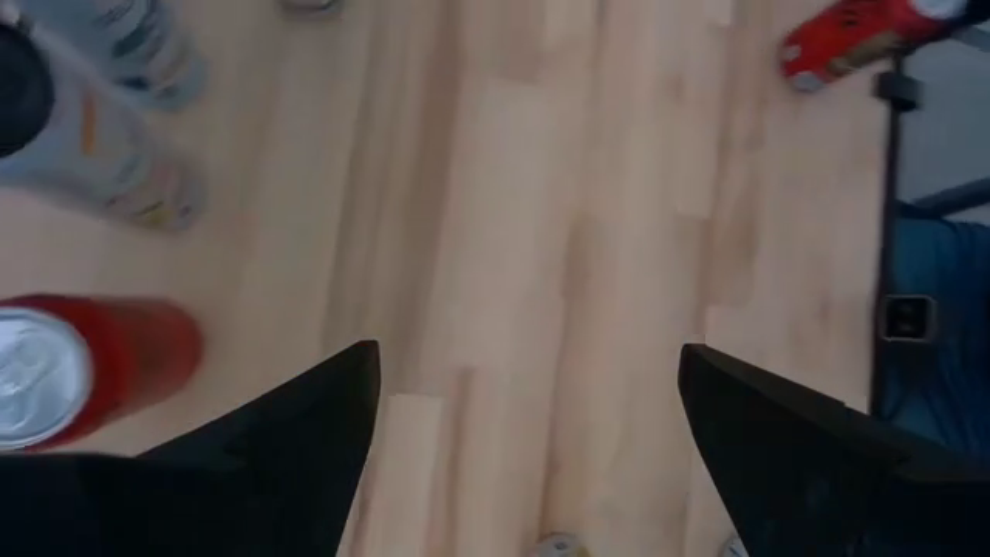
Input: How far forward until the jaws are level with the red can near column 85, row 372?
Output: Around 0.07m
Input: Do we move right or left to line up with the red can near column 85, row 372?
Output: Left
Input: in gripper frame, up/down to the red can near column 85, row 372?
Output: 0.04m down
